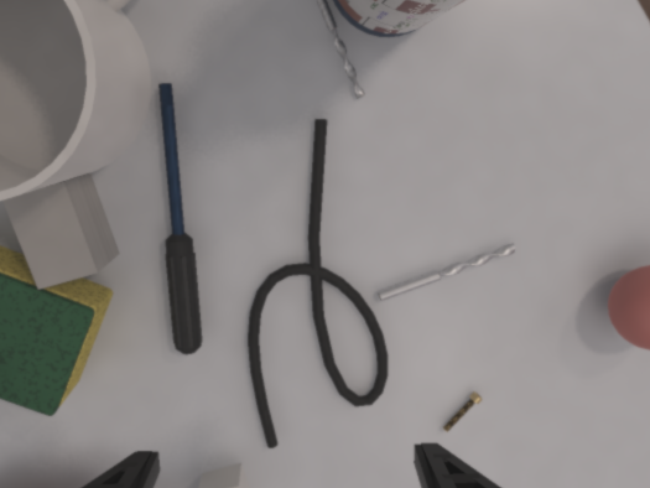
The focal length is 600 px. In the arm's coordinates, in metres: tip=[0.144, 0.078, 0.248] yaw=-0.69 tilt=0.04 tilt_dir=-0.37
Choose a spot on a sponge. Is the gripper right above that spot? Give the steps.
Sponge: at (4, 321)
Where the gripper would land: (285, 285)
Error right in the image: about -0.124 m
Error up in the image: about -0.002 m
Image right, in the arm's axes = (cos(yaw), sin(yaw)) = (cos(-0.69), sin(-0.69)) = (0.771, -0.637)
Image up, in the arm's axes = (-sin(yaw), cos(yaw)) = (0.637, 0.771)
Move = error right * image right + error up * image up = -0.124 * (0.771, -0.637) + (-0.002) * (0.637, 0.771) = (-0.097, 0.077) m
Goal = tip + move = (0.144, 0.078) + (-0.097, 0.077) = (0.047, 0.155) m
Length of the move = sqrt((-0.097)^2 + 0.077^2) = 0.124 m
Lined up (within 0.02 m)? 0.124 >= 0.02, so no
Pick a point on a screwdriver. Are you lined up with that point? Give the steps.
Screwdriver: at (178, 243)
Where the gripper would land: (285, 285)
Error right in the image: about -0.050 m
Error up in the image: about 0.026 m
Image right, in the arm's axes = (cos(yaw), sin(yaw)) = (cos(-0.69), sin(-0.69)) = (0.771, -0.637)
Image up, in the arm's axes = (-sin(yaw), cos(yaw)) = (0.637, 0.771)
Move = error right * image right + error up * image up = -0.050 * (0.771, -0.637) + 0.026 * (0.637, 0.771) = (-0.022, 0.052) m
Goal = tip + move = (0.144, 0.078) + (-0.022, 0.052) = (0.122, 0.130) m
Length of the move = sqrt((-0.022)^2 + 0.052^2) = 0.056 m
Lined up (within 0.02 m)? 0.056 >= 0.02, so no
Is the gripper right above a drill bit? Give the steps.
Drill bit: at (437, 274)
Where the gripper would land: (285, 285)
Error right in the image: about 0.078 m
Error up in the image: about 0.005 m
Image right, in the arm's axes = (cos(yaw), sin(yaw)) = (cos(-0.69), sin(-0.69)) = (0.771, -0.637)
Image up, in the arm's axes = (-sin(yaw), cos(yaw)) = (0.637, 0.771)
Move = error right * image right + error up * image up = 0.078 * (0.771, -0.637) + 0.005 * (0.637, 0.771) = (0.063, -0.046) m
Goal = tip + move = (0.144, 0.078) + (0.063, -0.046) = (0.207, 0.032) m
Length of the move = sqrt(0.063^2 + (-0.046)^2) = 0.078 m
Lined up (within 0.02 m)? 0.078 >= 0.02, so no
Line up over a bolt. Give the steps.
Bolt: at (463, 410)
Where the gripper would land: (285, 285)
Error right in the image: about 0.095 m
Error up in the image: about -0.072 m
Image right, in the arm's axes = (cos(yaw), sin(yaw)) = (cos(-0.69), sin(-0.69)) = (0.771, -0.637)
Image up, in the arm's axes = (-sin(yaw), cos(yaw)) = (0.637, 0.771)
Move = error right * image right + error up * image up = 0.095 * (0.771, -0.637) + (-0.072) * (0.637, 0.771) = (0.027, -0.116) m
Goal = tip + move = (0.144, 0.078) + (0.027, -0.116) = (0.171, -0.038) m
Length of the move = sqrt(0.027^2 + (-0.116)^2) = 0.119 m
Lined up before the move (within 0.02 m)? 0.119 >= 0.02, so no
